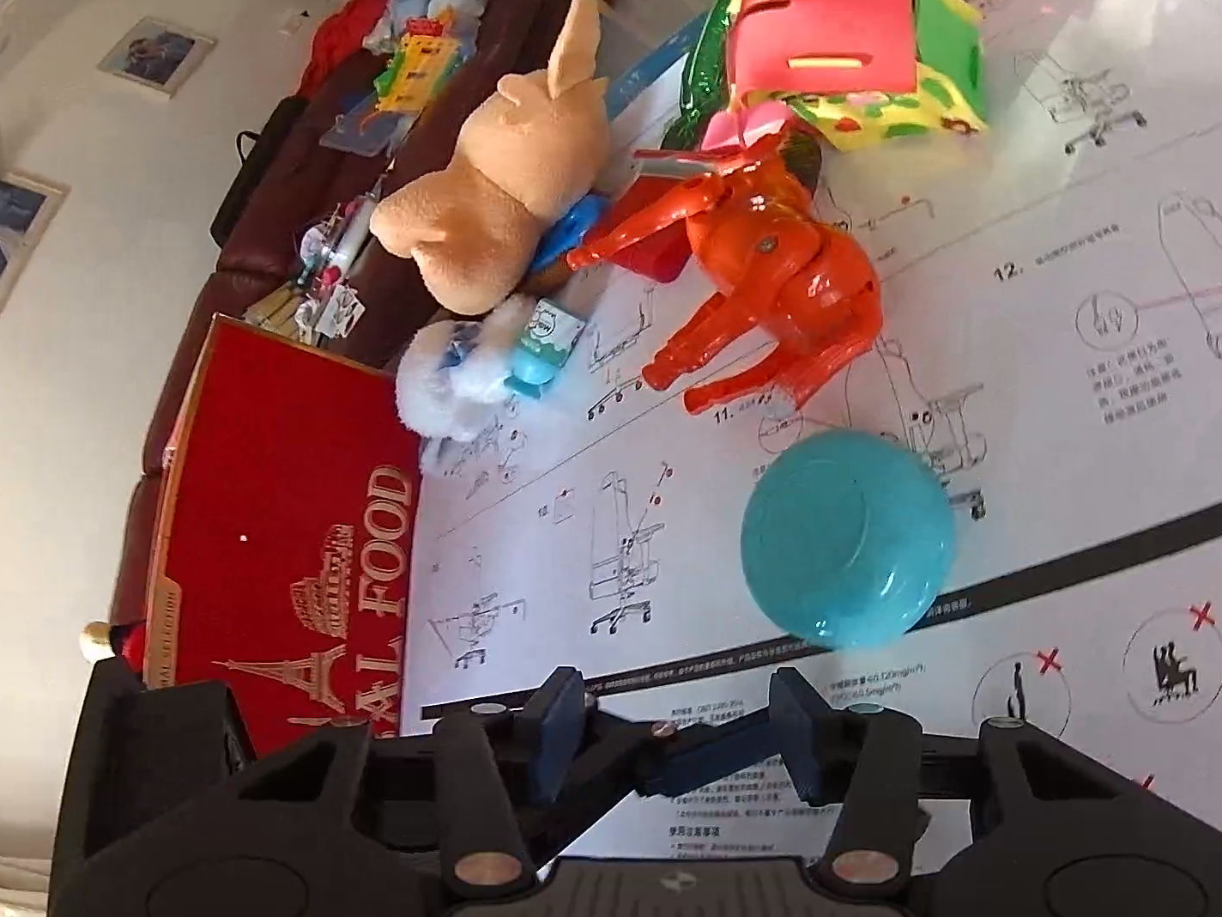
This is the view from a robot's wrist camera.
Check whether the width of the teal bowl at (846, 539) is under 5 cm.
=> No
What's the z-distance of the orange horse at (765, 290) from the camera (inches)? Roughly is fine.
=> ~8 in
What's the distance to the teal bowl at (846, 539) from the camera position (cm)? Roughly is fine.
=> ~18 cm
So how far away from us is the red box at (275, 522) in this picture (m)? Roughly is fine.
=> ~0.38 m
